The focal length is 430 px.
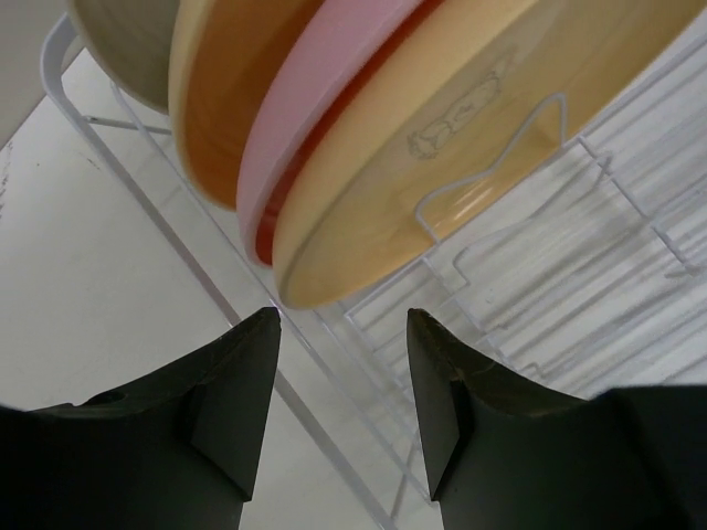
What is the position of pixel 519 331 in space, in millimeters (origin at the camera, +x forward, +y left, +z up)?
(277, -105, -39)

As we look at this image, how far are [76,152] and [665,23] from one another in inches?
14.73

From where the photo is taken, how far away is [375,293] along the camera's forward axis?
29.3cm

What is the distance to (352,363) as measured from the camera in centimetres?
30.2

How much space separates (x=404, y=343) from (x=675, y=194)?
7.33 inches

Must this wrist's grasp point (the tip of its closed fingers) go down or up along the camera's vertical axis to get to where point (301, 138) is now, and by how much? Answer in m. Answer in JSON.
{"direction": "up", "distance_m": 0.046}

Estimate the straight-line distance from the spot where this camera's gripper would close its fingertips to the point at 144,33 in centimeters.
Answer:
13.5

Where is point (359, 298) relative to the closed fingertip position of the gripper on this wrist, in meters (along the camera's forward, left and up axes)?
(0.147, -0.008, -0.003)

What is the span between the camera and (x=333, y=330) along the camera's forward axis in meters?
0.303

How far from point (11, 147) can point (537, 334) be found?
42.1cm

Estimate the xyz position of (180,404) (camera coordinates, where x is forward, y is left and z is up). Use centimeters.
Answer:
(7.2, 3.0, -2.3)

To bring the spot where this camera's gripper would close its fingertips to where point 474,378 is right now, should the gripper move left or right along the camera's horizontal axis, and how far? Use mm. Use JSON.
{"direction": "right", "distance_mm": 29}

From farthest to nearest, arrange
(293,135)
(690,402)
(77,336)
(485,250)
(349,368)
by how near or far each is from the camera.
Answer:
(77,336), (349,368), (485,250), (293,135), (690,402)

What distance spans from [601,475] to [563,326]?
0.851 feet

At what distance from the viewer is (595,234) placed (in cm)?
26.2

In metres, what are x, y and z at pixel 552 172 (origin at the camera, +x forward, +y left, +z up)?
(0.263, -0.120, 0.060)

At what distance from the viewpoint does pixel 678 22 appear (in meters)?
0.167

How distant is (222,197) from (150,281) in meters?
0.202

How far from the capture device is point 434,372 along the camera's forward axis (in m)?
0.095

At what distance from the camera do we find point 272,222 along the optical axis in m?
0.128

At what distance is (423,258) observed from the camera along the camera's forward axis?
282mm

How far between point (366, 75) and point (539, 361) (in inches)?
9.50

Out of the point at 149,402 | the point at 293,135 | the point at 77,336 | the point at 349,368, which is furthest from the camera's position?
the point at 77,336

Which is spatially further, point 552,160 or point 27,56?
point 27,56

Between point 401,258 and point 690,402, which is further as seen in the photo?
point 401,258

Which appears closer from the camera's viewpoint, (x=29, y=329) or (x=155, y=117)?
(x=155, y=117)

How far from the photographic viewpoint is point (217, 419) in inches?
3.45
